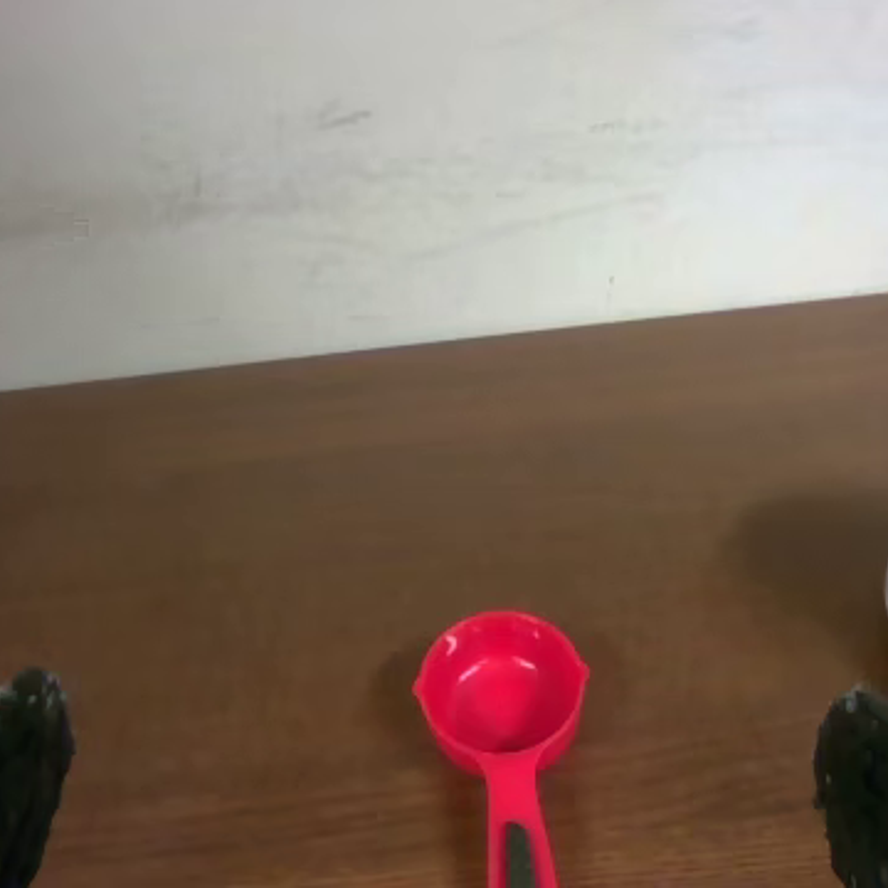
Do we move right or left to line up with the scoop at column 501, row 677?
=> Right.
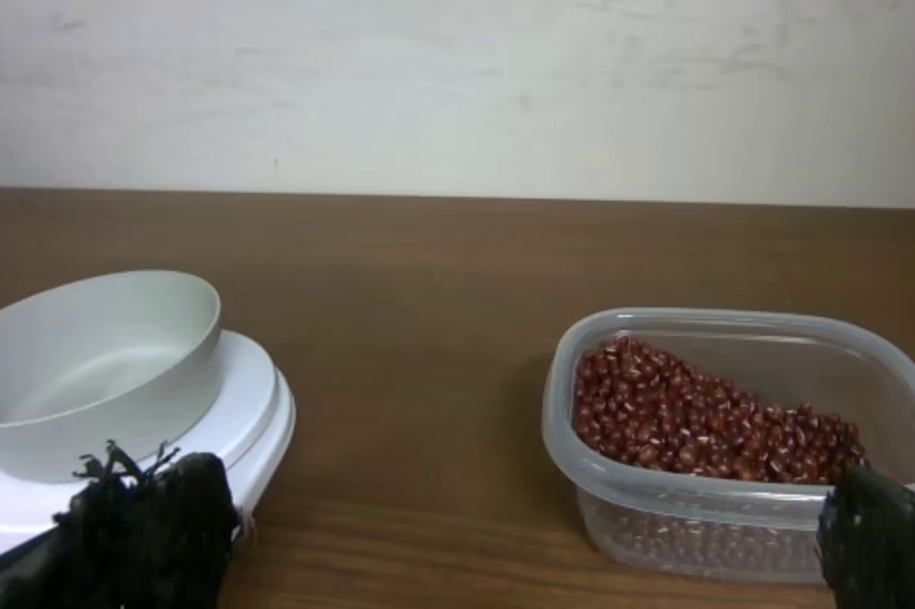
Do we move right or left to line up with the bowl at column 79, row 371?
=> Left.
